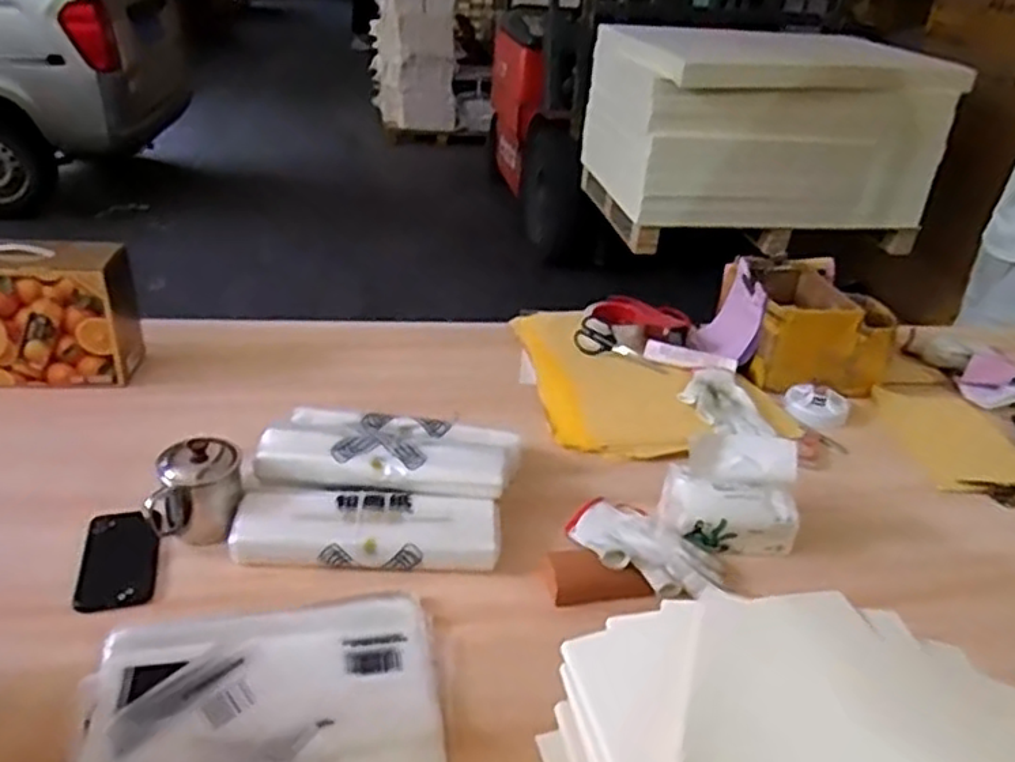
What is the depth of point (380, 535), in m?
0.884
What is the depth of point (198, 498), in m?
0.867
